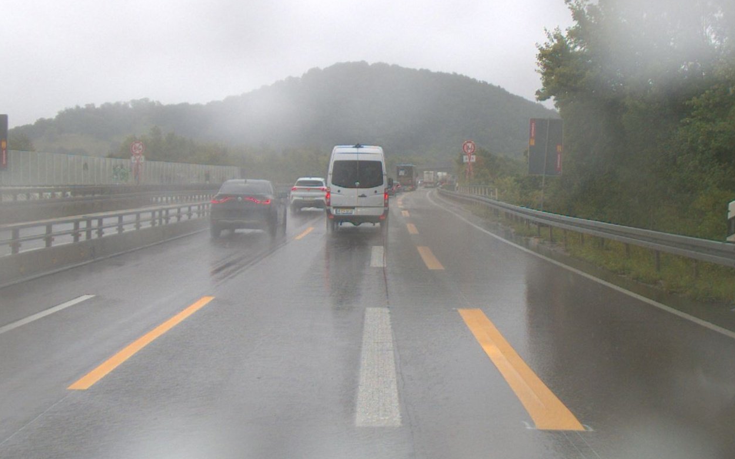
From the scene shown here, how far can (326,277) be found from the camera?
94.9ft

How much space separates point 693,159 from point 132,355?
1988 cm

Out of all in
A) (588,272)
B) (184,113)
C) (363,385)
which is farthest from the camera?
(184,113)

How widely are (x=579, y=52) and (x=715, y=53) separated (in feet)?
19.0

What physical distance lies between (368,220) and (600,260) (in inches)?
425

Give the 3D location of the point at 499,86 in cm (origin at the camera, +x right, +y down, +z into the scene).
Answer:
(748, -772, 5326)

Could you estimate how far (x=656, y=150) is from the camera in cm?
3003

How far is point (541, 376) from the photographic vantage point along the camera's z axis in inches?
310

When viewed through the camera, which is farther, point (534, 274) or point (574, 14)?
point (534, 274)

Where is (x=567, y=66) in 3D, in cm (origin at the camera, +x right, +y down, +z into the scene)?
(731, -571, 3435)

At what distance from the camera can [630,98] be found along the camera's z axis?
2954 cm

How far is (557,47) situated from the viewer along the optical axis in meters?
33.7

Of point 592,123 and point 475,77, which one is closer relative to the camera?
point 592,123

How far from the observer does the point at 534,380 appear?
7.72 m

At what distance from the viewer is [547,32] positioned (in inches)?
1578

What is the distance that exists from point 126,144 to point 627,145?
1177 inches

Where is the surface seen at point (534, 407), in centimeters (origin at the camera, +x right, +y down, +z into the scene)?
(119, 121, 680)

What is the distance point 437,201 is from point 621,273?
3662 centimetres

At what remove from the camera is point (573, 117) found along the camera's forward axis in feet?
127

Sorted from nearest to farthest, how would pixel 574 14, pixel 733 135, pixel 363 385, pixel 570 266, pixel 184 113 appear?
pixel 363 385 < pixel 570 266 < pixel 733 135 < pixel 574 14 < pixel 184 113

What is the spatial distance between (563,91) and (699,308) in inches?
842

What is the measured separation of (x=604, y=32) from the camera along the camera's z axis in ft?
111

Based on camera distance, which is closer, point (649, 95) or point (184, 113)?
point (649, 95)
